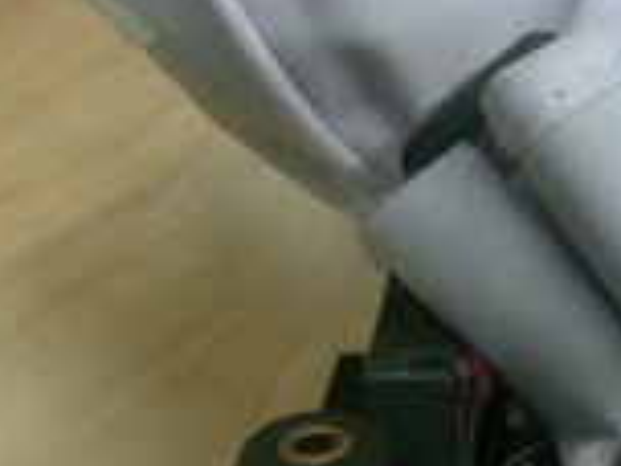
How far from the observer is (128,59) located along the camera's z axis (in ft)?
0.916

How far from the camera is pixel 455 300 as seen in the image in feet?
0.257

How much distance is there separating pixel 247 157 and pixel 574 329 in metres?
0.200

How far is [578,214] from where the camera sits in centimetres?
6.8

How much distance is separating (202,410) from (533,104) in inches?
7.13

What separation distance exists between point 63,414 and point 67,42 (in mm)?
112

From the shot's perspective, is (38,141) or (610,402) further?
(38,141)

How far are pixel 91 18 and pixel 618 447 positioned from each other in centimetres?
24.1

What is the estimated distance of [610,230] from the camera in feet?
0.220

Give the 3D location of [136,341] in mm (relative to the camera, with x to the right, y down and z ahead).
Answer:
(-43, 28, 242)

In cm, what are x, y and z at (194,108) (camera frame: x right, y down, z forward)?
(-3.2, -3.6, 27.3)

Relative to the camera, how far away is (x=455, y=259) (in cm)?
7.7

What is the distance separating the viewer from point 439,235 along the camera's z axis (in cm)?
7.7

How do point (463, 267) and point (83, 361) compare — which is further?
point (83, 361)

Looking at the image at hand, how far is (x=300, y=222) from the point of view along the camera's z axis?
259mm

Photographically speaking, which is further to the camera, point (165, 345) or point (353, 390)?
point (165, 345)

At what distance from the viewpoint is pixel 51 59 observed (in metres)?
0.277
